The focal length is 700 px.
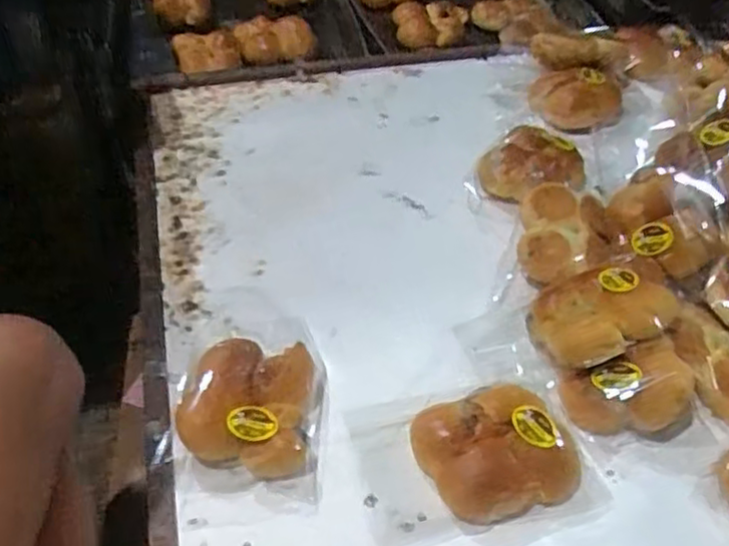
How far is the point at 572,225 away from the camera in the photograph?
71.9 centimetres

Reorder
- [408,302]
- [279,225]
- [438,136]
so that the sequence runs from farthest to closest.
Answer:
[438,136], [279,225], [408,302]

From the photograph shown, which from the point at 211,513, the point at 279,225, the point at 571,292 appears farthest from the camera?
the point at 279,225

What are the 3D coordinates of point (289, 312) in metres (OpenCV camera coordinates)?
(-0.075, 0.039, 0.699)

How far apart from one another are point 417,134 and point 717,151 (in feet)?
1.14

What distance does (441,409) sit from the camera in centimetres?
58.6

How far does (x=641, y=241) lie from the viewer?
0.69 m

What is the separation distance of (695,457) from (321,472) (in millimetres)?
321

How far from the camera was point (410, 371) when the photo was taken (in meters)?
0.65

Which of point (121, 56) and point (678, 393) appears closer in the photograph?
point (678, 393)

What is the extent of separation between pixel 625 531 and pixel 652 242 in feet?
0.91

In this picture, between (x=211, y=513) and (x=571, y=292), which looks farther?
(x=571, y=292)

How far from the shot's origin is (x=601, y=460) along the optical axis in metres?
0.59

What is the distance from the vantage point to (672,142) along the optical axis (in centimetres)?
77.1

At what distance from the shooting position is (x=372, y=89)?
3.172ft

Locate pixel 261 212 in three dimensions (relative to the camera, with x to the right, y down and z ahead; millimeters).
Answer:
(-117, -68, 797)

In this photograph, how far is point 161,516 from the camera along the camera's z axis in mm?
534

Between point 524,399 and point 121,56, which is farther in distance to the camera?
point 121,56

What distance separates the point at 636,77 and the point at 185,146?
63.1 cm

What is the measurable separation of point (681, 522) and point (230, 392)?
0.38 m

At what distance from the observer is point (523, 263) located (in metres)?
0.71

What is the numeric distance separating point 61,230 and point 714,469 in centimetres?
72.1

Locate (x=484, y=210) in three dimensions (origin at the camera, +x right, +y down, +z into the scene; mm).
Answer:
(135, -69, 792)
